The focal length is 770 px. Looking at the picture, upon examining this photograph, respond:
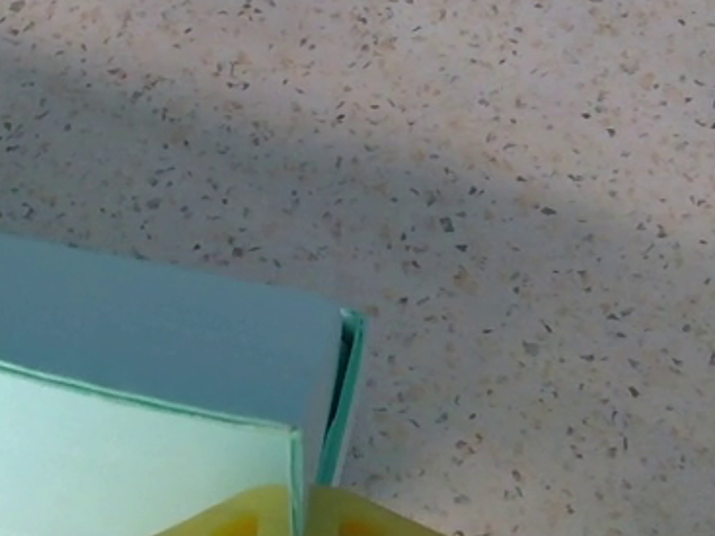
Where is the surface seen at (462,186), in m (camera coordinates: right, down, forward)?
(0.029, -0.023, 0.220)

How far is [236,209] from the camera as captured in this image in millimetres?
217

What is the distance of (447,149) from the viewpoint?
223mm

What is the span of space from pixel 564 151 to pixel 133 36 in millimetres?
135

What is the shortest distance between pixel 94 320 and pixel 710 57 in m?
0.208

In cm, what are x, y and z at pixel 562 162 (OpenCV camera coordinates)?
(5.8, -3.0, 22.2)

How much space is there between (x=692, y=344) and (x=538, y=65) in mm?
90

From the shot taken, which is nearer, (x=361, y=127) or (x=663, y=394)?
(x=663, y=394)

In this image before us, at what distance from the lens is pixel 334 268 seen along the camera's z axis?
212mm

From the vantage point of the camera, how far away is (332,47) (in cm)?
23.2

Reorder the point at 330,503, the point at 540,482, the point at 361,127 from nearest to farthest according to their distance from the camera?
the point at 330,503 → the point at 540,482 → the point at 361,127

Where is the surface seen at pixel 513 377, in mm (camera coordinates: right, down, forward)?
(40, 28, 205)

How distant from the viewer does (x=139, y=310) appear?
3.66 inches

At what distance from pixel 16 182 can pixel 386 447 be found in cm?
13.1

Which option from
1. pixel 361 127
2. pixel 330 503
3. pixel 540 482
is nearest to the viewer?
pixel 330 503

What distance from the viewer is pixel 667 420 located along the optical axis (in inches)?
7.97

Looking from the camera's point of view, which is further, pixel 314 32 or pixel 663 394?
pixel 314 32

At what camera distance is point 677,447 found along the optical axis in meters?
0.200

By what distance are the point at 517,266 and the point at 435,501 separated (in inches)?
2.61

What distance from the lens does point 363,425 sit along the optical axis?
20.0cm

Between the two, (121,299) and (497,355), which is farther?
(497,355)

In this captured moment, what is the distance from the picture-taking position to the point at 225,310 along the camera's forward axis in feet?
0.315

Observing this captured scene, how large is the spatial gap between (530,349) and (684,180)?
0.219ft
